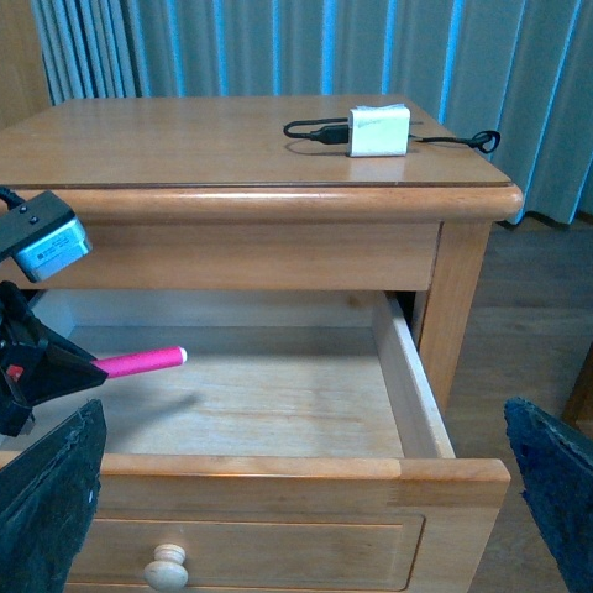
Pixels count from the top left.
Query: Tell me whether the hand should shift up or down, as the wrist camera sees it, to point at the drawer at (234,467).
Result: Down.
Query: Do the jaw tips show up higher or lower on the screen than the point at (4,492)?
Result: Higher.
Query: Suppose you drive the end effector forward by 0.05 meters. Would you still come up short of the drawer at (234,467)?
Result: Yes.
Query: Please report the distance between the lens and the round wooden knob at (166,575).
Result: 0.274 meters.
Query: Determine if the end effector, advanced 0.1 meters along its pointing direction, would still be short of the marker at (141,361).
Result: Yes.
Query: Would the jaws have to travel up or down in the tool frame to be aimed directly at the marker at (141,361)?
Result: Down.
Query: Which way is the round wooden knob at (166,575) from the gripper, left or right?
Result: Left.
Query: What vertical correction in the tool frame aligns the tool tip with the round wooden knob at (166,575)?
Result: Down 0.200 meters.
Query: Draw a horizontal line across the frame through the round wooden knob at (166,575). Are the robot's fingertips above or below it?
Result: Above.
